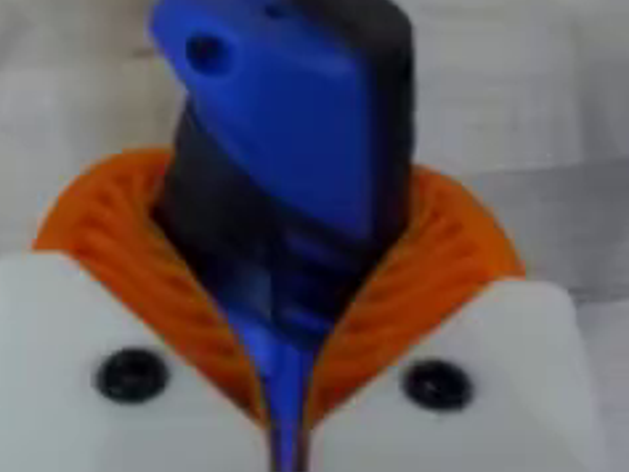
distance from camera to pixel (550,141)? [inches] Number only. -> 12.6
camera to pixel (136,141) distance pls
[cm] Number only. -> 30.3
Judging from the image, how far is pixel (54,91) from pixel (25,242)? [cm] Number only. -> 4.9
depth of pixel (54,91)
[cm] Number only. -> 29.7
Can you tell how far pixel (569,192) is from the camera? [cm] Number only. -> 32.3
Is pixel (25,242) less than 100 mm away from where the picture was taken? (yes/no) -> No.
